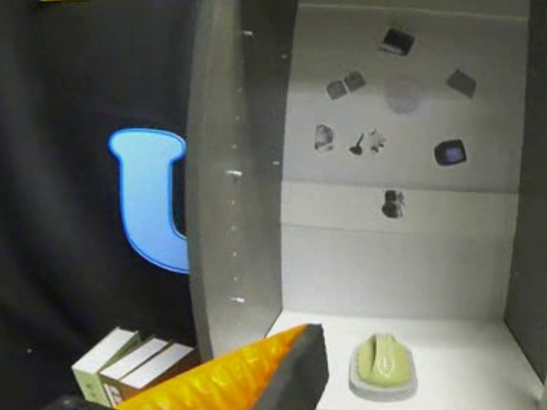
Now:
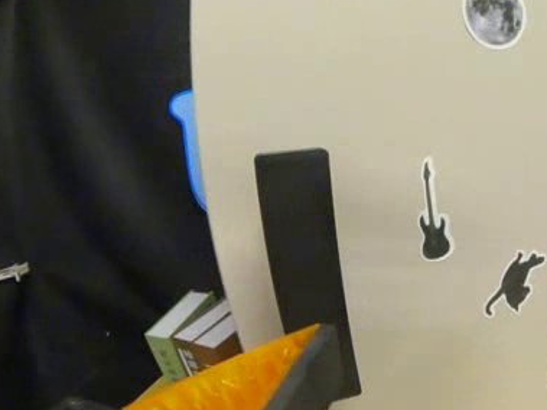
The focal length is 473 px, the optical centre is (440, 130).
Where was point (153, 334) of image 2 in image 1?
[80, 367]
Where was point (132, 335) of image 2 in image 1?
[59, 360]
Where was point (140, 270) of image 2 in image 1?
[68, 296]
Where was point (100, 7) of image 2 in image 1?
[51, 28]
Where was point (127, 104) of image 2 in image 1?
[67, 131]
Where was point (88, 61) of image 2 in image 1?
[36, 80]
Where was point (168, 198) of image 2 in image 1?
[98, 231]
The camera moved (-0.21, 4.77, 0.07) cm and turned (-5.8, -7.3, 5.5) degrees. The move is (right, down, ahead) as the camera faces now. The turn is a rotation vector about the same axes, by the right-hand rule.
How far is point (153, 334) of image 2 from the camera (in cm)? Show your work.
Match in image 1: (80, 367)
Lens distortion: too large to triangulate
Depth ≈ 48.1 cm
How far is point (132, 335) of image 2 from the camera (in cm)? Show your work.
Match in image 1: (59, 360)
Lens distortion: too large to triangulate
Depth ≈ 78.1 cm
